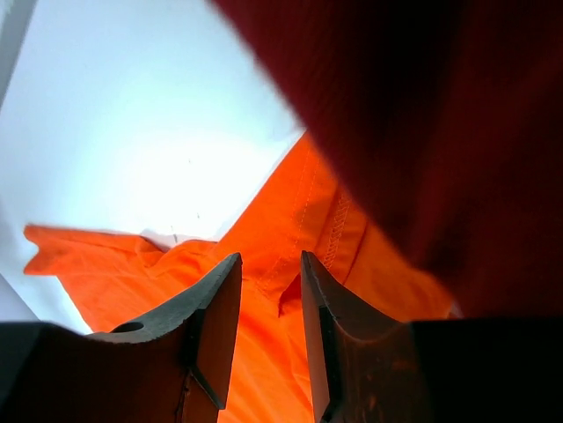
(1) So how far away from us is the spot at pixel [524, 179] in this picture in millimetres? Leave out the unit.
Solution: 132
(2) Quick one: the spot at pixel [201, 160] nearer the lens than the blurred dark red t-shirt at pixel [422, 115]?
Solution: no
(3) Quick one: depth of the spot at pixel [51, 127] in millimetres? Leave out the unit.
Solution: 330
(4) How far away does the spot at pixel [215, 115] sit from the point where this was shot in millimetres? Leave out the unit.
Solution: 210
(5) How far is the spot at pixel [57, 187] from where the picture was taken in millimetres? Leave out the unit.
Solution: 391
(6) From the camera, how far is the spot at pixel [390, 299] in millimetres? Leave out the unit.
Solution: 194
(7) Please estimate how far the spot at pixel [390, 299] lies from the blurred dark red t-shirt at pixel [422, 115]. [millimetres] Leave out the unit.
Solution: 102
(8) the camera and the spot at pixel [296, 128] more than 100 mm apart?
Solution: yes
